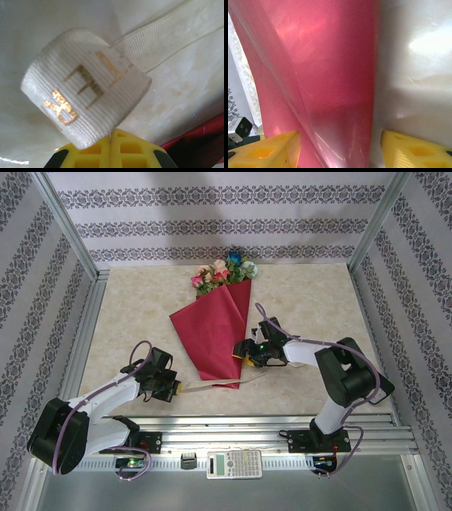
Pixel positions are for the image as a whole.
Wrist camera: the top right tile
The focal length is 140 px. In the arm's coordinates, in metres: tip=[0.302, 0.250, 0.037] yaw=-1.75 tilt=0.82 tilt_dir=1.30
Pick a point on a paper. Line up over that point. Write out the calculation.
Paper: pixel (329, 69)
Spot straight below the gripper: (353, 129)
Offset right in the picture: about -0.019 m
Offset up in the picture: about 0.042 m
Picture right, in the arm's axes = (cos(yaw), sin(yaw)) = (cos(-1.75), sin(-1.75)) = (-0.178, -0.984)
Picture up, in the arm's axes = (-sin(yaw), cos(yaw)) = (0.984, -0.178)
Move = offset right * picture right + offset up * picture up = -0.019 * (-0.178, -0.984) + 0.042 * (0.984, -0.178) = (0.045, 0.011) m
New position = tip + move = (0.302, 0.250) + (0.045, 0.011) = (0.347, 0.261) m
Length of the move = sqrt(0.045^2 + 0.011^2) = 0.046 m
Lined up to begin with (within 0.02 m)? 0.046 >= 0.02, so no
